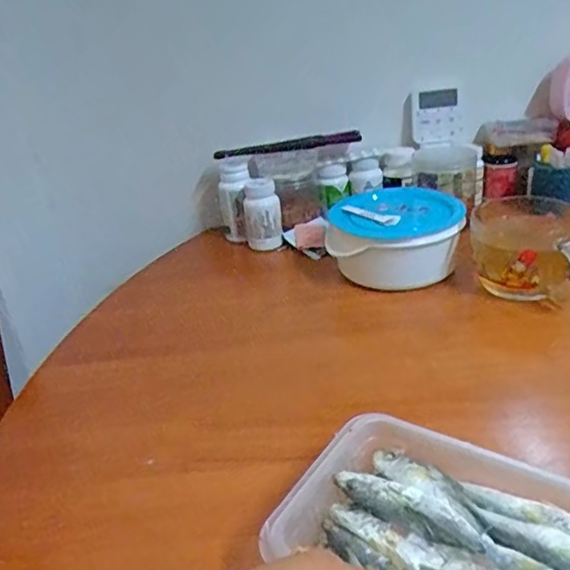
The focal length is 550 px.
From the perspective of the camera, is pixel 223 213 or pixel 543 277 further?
pixel 223 213

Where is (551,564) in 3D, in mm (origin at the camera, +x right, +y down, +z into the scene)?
(133, 140, 276)

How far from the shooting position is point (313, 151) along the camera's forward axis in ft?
2.681

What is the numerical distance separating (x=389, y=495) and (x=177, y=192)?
2.058ft

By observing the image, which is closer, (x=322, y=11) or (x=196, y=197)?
(x=322, y=11)

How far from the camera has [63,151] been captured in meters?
0.556

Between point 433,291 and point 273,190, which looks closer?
point 433,291

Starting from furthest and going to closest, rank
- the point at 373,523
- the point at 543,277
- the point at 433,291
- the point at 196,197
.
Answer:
the point at 196,197 → the point at 433,291 → the point at 543,277 → the point at 373,523

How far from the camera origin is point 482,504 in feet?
1.032

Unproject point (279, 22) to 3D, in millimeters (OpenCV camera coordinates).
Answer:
(-6, -317, 669)

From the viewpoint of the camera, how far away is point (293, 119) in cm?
85.0

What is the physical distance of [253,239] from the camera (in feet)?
2.514

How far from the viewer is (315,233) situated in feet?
2.546

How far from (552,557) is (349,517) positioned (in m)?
0.105

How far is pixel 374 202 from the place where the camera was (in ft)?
2.278

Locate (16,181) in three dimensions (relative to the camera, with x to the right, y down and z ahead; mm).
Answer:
(-303, -117, 626)

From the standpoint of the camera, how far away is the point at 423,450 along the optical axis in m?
0.352

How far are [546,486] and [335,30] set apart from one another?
0.643 m

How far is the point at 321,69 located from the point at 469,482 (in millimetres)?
630

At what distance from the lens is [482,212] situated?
0.631 metres

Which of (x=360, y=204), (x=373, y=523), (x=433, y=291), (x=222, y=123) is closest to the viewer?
(x=373, y=523)

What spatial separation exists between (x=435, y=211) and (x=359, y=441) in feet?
1.251

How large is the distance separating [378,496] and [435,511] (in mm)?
32
